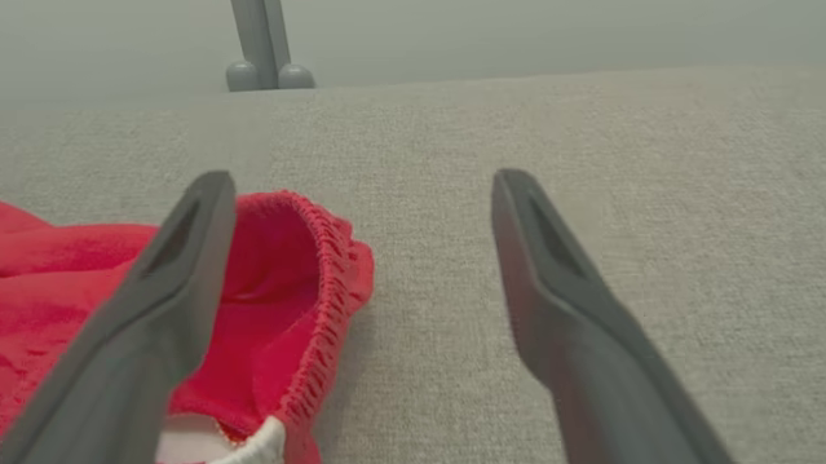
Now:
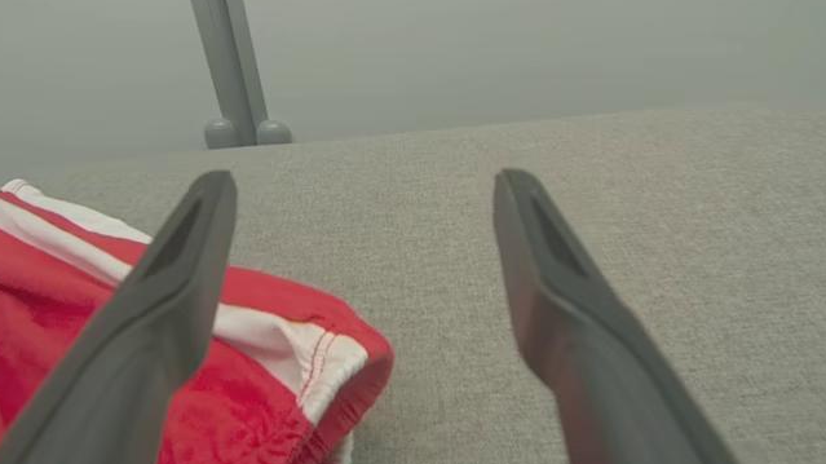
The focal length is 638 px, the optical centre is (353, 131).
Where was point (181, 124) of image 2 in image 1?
[203, 65]
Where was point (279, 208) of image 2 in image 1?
[314, 153]
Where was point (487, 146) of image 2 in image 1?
[523, 98]
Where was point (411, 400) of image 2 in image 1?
[455, 346]
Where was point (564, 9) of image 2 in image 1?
out of view
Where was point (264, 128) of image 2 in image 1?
[286, 72]
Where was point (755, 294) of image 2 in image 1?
[800, 257]
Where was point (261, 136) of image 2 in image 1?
[283, 79]
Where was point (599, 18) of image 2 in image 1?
out of view
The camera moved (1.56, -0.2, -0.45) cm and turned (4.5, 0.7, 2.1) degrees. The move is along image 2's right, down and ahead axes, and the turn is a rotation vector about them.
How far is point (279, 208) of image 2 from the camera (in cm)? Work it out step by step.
Same point in image 1: (314, 153)
Lens distortion: small
Without the rotation = (314, 153) rotated by (-4.5, -0.7, -2.1) degrees = (308, 205)
Shift in x = 308 - 279 = 29 px
Pixels from centre = 308 - 353 = -45 px
Depth = (focal length × move right - pixels from centre × move ahead) / shift = (638 × 1.56 - (-45) × (-0.45)) / 29 = (995.28 - 20.25) / 29 = 975.03 / 29 = 33.6 cm
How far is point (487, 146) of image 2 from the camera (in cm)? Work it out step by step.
Same point in image 1: (523, 98)
Lens distortion: small
Without the rotation = (523, 98) rotated by (-4.5, -0.7, -2.1) degrees = (514, 142)
Shift in x = 514 - 487 = 27 px
Pixels from centre = 514 - 353 = 161 px
Depth = (focal length × move right - pixels from centre × move ahead) / shift = (638 × 1.56 - 161 × (-0.45)) / 27 = (995.28 - (-72.45)) / 27 = 1067.73 / 27 = 39.5 cm
